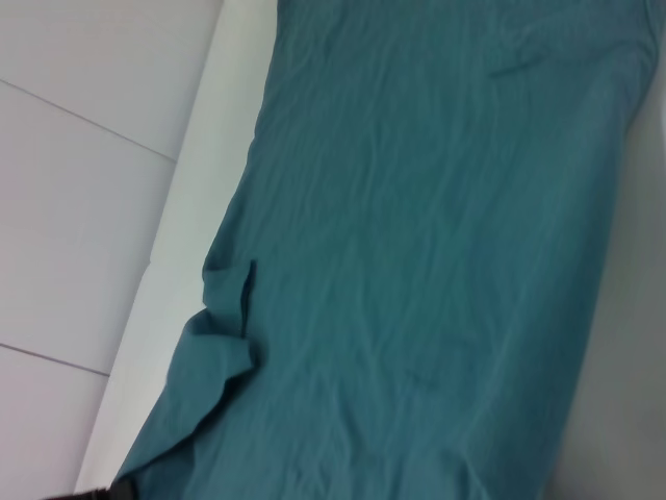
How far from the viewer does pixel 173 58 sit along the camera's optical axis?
1167 mm

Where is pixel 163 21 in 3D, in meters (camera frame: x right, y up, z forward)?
(-0.322, 0.426, 1.171)

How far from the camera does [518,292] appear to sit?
291mm

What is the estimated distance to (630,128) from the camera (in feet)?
0.913

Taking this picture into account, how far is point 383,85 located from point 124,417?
541 millimetres

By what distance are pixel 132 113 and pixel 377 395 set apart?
35.08 inches

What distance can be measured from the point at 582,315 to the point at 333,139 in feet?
1.070

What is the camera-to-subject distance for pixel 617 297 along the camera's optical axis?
0.251 metres

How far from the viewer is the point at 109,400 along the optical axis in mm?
887

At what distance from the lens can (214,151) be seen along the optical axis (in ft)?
2.972

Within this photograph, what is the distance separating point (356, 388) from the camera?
1.211 feet

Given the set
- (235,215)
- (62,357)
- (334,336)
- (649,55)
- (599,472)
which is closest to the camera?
(599,472)

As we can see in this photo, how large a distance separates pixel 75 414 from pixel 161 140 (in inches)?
18.81

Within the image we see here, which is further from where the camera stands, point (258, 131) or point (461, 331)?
point (258, 131)

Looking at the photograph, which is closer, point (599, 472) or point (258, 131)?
point (599, 472)

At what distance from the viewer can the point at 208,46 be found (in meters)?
1.220

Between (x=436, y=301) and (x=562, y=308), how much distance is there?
0.266ft

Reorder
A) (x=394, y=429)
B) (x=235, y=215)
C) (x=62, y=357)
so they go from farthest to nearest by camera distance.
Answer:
(x=62, y=357) > (x=235, y=215) > (x=394, y=429)

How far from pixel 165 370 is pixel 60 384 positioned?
29.0 cm

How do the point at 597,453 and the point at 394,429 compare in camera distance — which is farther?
the point at 394,429

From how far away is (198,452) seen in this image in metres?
0.525

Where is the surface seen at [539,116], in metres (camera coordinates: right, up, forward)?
(0.102, 0.070, 0.323)

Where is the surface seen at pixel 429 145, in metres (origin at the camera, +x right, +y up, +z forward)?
(0.058, 0.069, 0.402)
